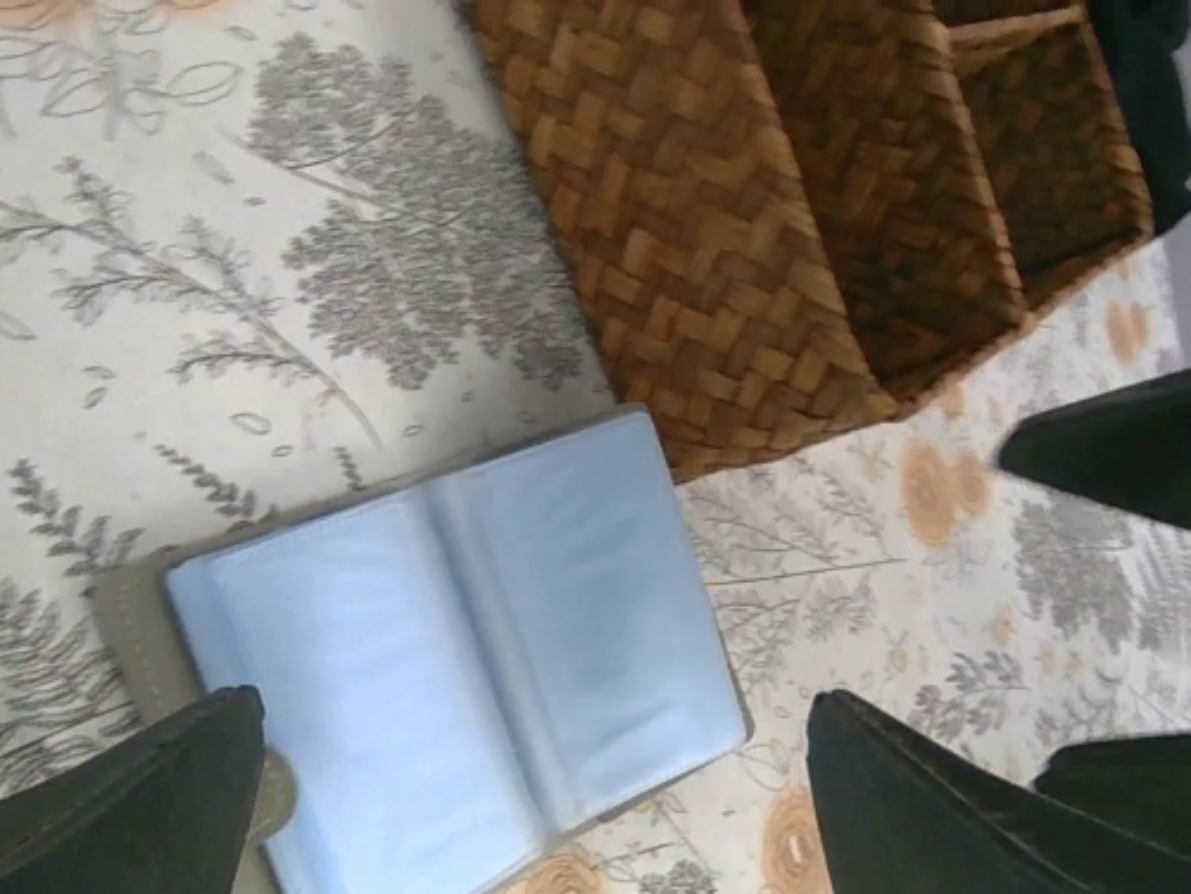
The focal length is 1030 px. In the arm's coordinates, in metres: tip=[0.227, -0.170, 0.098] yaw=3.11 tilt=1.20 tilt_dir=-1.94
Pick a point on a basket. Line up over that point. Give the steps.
Basket: pixel (809, 272)
Spot straight below the gripper: (280, 735)
Offset right in the picture ≈ 0.101 m
Offset up in the picture ≈ 0.113 m
Picture right, in the arm's axes = (cos(yaw), sin(yaw)) = (cos(3.11), sin(3.11)) = (-1.000, 0.032)
Picture up, in the arm's axes = (-sin(yaw), cos(yaw)) = (-0.032, -1.000)
Move = offset right * picture right + offset up * picture up = 0.101 * (-1.000, 0.032) + 0.113 * (-0.032, -1.000) = (-0.105, -0.110) m
New position = tip + move = (0.227, -0.170) + (-0.105, -0.110) = (0.122, -0.280) m
Length of the move = sqrt((-0.105)^2 + (-0.110)^2) = 0.152 m
Lined up before moving (within 0.02 m)? 0.152 >= 0.02, so no
